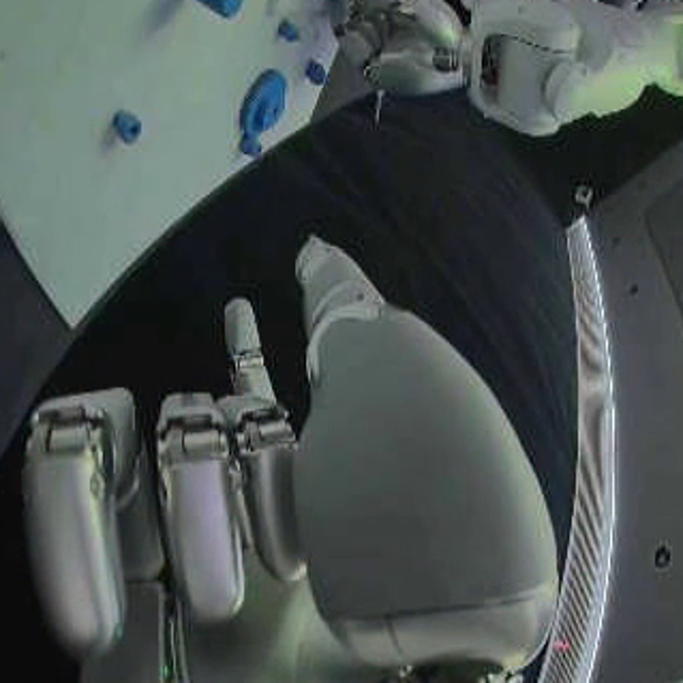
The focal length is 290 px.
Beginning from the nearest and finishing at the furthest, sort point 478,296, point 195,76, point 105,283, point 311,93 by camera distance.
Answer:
point 195,76, point 105,283, point 311,93, point 478,296

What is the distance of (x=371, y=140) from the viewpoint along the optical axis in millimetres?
1058

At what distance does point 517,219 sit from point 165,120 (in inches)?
66.98

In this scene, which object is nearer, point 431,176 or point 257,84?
point 257,84

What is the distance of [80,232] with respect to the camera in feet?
0.450

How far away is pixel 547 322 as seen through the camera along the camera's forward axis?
1.297 metres

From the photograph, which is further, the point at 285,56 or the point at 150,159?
the point at 285,56

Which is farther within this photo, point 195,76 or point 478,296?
point 478,296

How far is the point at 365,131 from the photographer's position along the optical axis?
105.7 cm

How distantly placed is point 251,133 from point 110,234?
161 millimetres

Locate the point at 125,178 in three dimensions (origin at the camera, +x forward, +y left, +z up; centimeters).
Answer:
(15.2, 14.4, 9.2)

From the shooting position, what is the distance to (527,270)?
1.315m

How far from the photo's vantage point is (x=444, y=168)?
1.211 metres

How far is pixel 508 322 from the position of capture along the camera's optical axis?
3.745 feet

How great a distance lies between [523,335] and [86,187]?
143.1 cm

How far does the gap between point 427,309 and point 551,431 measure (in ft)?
2.717

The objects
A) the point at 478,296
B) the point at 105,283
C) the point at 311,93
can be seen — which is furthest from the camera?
the point at 478,296

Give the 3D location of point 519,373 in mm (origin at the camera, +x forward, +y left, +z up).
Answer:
(1103, -754, -99)

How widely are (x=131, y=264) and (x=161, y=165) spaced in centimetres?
8.2

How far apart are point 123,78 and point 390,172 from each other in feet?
3.534

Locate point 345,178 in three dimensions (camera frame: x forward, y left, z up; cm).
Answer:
(94.8, -1.9, 44.9)

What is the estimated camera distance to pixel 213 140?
226 millimetres

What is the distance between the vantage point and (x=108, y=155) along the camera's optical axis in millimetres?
126
